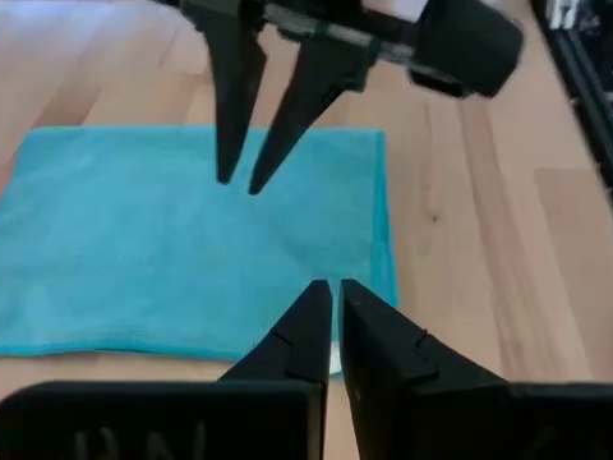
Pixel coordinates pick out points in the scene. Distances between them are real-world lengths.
| point-to-point distance the spot at 310,344–the spot at 612,192 | 33.4 cm |
| the spot at 612,192 z-depth | 31.2 cm |
| est. distance the spot at 136,256 to the spot at 75,331 | 6.1 cm |
| the spot at 55,32 camera range | 46.0 cm |
| the spot at 136,256 or the spot at 294,340 farther away | the spot at 136,256 |
